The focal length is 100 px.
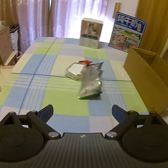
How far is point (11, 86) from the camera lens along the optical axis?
0.320 metres

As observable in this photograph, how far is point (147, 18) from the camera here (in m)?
0.591

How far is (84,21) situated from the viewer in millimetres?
515

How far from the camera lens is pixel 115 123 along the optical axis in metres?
0.283

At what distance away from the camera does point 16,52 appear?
1.117 m

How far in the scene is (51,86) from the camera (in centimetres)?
35.6

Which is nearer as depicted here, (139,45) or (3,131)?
(3,131)

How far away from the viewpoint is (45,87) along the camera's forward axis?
34.7 centimetres

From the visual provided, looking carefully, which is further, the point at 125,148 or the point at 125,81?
the point at 125,81

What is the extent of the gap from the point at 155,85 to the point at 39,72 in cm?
46.5

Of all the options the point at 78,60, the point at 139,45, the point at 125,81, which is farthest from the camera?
the point at 139,45

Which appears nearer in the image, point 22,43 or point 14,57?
point 14,57

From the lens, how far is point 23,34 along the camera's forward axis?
4.133 ft

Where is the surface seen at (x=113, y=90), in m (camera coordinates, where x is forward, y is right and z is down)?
(0.388, 0.119, 0.027)

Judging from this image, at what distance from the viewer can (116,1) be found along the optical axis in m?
0.848

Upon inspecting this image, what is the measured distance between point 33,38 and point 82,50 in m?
1.213

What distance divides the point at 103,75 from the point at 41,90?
27.1 cm

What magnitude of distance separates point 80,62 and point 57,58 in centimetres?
14.8

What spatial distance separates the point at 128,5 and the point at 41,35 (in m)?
1.270

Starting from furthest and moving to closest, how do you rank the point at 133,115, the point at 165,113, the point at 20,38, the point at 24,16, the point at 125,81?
the point at 20,38 > the point at 24,16 > the point at 125,81 > the point at 165,113 > the point at 133,115

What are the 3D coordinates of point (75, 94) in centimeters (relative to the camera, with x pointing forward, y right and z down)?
(34.9, -3.1, 3.5)

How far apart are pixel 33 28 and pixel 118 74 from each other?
1448 millimetres

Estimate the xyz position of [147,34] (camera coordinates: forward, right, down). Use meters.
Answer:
(0.706, 0.593, -0.452)
